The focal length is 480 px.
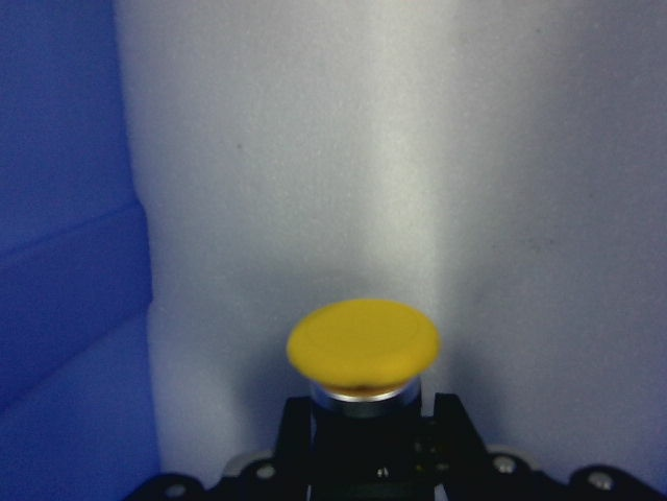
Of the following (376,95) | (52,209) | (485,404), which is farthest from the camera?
(485,404)

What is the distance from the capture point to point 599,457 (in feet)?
0.52

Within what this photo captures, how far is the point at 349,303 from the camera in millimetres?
149

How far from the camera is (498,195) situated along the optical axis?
5.53 inches

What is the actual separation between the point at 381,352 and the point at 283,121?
0.234 feet

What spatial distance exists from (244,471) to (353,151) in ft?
0.29

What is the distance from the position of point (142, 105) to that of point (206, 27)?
0.03 metres

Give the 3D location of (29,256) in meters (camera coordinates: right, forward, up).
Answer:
(-0.069, 0.108, -0.001)

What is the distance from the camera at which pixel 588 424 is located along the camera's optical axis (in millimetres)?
156

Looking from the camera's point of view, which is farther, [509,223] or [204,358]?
[204,358]

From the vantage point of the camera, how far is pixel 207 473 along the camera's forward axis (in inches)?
6.93

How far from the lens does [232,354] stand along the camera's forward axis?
0.16m

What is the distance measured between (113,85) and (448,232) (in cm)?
10.6

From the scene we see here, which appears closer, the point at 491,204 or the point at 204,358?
the point at 491,204

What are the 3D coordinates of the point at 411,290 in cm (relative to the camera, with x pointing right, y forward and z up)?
(2.3, 15.1, -1.2)

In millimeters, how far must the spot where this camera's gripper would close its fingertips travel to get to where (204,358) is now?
60

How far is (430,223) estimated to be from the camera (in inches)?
5.69

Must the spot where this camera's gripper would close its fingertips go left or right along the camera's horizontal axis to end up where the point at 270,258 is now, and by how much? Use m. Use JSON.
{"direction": "left", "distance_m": 0.032}

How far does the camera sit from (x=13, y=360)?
105mm

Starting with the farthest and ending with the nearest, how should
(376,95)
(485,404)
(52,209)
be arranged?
(485,404) → (376,95) → (52,209)

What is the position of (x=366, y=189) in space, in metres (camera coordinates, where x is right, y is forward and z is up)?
(0.009, 0.144, 0.018)

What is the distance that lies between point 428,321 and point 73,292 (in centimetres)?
9.8

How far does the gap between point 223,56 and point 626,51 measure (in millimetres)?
109

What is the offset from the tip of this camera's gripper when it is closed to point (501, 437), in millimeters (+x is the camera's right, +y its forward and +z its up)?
(43, 1, -4)

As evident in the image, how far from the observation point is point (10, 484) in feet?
0.35

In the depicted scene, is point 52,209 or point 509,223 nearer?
point 52,209
